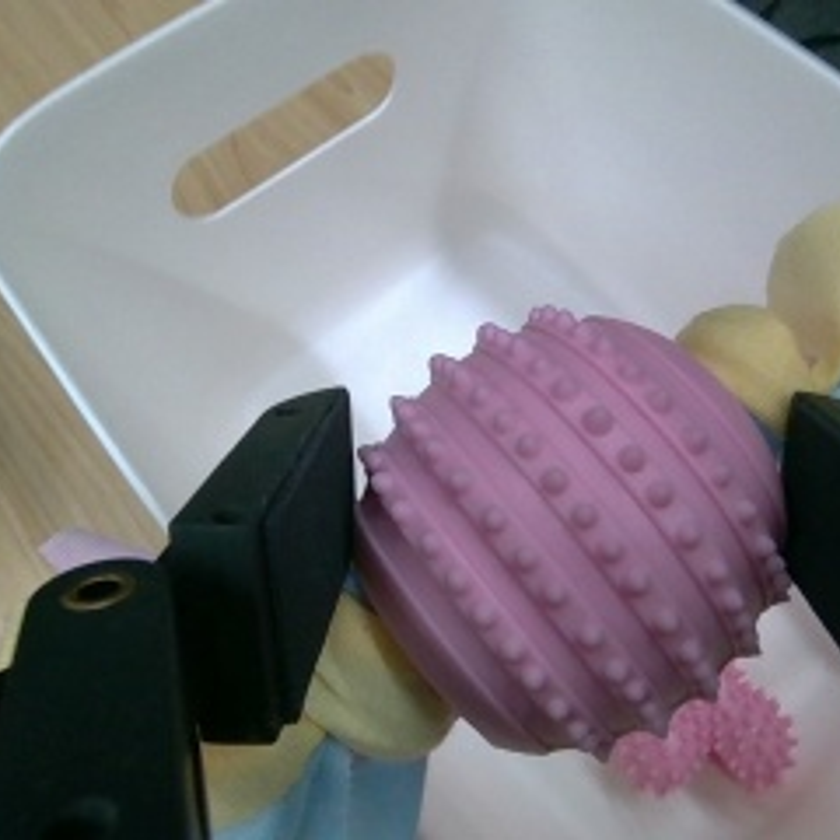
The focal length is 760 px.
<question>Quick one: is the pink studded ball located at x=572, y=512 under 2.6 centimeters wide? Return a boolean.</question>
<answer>false</answer>
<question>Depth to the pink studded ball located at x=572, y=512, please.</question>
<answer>0.082 meters</answer>
